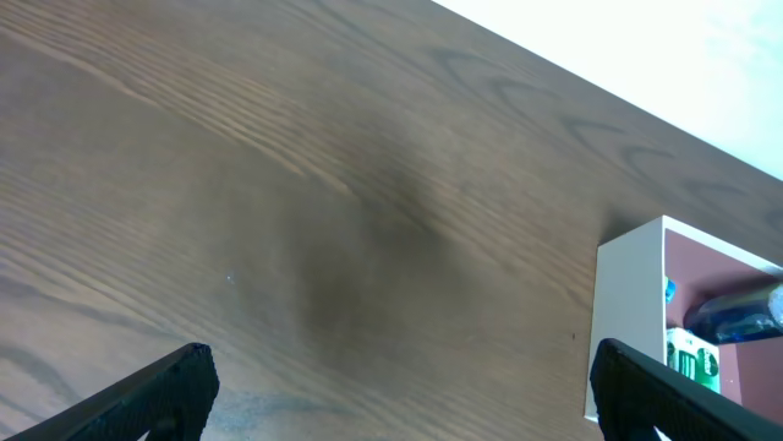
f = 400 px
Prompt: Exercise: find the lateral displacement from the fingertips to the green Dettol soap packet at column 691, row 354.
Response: right 300 mm

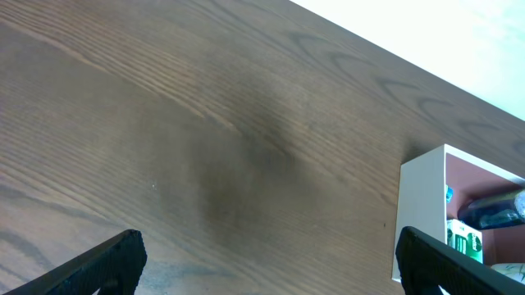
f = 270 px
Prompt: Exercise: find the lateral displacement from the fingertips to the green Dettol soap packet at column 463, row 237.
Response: right 300 mm

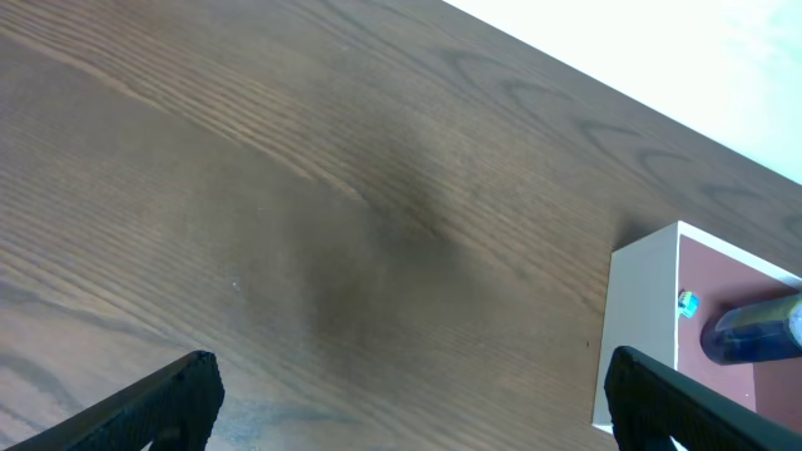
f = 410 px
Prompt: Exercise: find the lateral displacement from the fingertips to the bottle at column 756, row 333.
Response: right 322 mm

